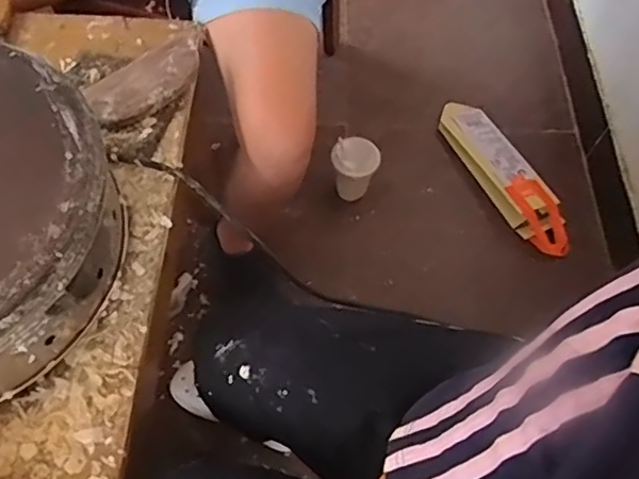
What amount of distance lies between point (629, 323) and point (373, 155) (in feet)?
3.265

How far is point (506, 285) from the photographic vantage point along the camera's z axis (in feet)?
4.019

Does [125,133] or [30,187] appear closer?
[30,187]

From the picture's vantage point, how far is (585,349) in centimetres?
23.3

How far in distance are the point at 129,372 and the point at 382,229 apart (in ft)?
2.488

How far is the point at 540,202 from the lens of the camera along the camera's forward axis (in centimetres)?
128.5

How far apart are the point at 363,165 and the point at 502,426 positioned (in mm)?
951

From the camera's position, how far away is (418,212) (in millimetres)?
1307

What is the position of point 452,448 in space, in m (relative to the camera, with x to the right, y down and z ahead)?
(0.068, 0.108, 0.311)

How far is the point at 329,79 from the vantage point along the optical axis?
1.432 m

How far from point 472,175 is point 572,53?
2.290 feet

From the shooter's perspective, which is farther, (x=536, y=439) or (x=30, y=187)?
(x=30, y=187)

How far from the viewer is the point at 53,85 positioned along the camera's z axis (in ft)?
1.998

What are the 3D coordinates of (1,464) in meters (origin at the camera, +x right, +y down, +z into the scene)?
(-0.303, 0.215, 0.578)

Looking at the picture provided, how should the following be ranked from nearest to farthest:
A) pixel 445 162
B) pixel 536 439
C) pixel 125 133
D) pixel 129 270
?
1. pixel 536 439
2. pixel 129 270
3. pixel 125 133
4. pixel 445 162

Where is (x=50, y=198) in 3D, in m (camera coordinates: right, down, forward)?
(-0.242, -0.037, 0.544)

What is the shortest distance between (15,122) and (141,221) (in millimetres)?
171

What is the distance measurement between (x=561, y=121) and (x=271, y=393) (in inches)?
59.42

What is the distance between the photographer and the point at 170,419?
3.422 ft

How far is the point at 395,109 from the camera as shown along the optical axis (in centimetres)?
141.8

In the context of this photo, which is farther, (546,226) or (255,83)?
(546,226)

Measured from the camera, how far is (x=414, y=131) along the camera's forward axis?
4.642ft

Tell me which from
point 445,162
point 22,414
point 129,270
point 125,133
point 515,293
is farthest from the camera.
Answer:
point 445,162
